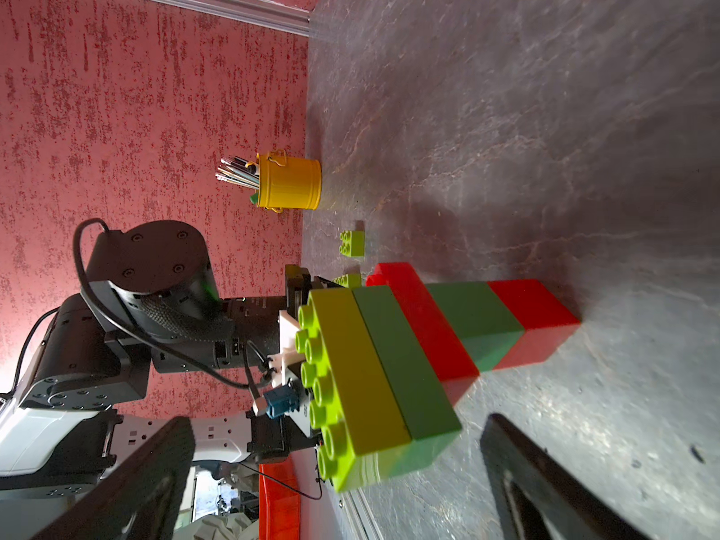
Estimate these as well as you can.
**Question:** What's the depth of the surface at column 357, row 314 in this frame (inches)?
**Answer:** Somewhere near 5.1 inches.

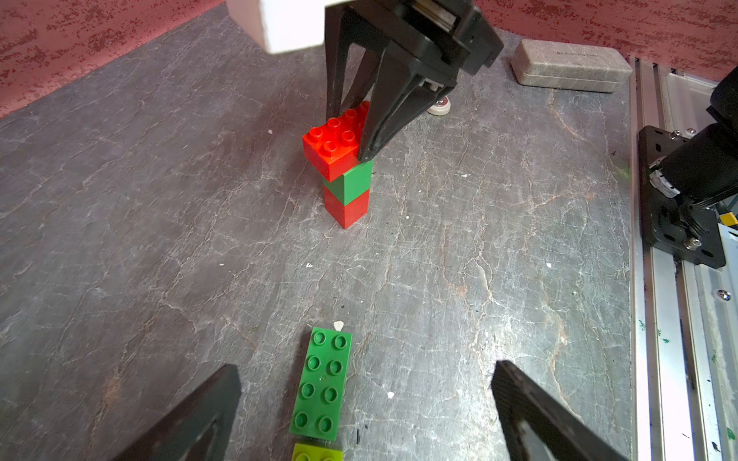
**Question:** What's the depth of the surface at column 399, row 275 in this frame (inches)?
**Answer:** Somewhere near 9.7 inches.

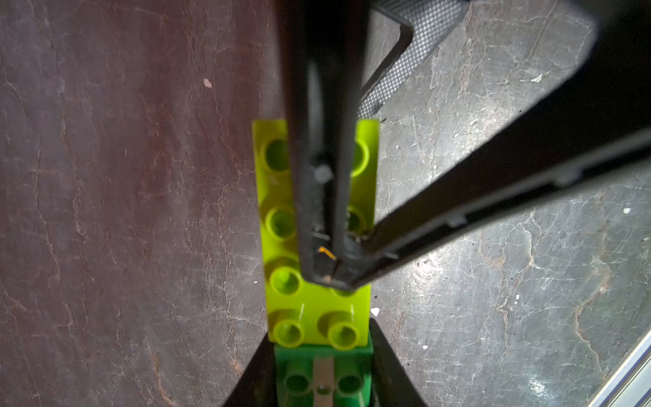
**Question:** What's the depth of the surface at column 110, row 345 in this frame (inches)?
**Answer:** Somewhere near 10.5 inches.

